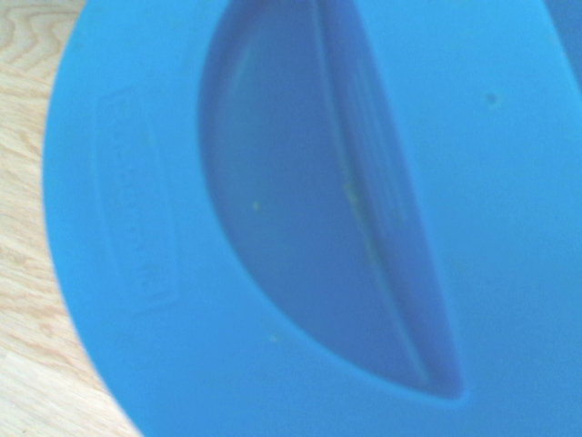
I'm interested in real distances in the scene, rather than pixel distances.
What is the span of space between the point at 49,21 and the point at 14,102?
58 mm

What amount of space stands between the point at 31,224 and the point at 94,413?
0.370ft

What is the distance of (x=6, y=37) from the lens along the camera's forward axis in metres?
0.347

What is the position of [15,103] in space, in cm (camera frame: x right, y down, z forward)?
(-16.8, -6.7, 33.8)

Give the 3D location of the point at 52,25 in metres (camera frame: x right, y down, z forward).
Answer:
(-0.151, -0.118, 0.351)

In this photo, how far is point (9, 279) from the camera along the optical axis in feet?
1.031

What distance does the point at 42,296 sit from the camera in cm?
31.3

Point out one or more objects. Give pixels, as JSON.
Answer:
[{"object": "blue lid", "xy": [300, 219]}]

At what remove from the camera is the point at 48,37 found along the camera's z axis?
0.349 metres

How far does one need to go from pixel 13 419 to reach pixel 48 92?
189mm

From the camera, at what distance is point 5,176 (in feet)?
1.075

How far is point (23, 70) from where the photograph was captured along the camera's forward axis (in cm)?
34.3

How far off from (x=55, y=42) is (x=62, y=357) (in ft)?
0.630

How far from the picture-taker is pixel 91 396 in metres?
0.301

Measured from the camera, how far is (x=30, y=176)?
0.328 meters
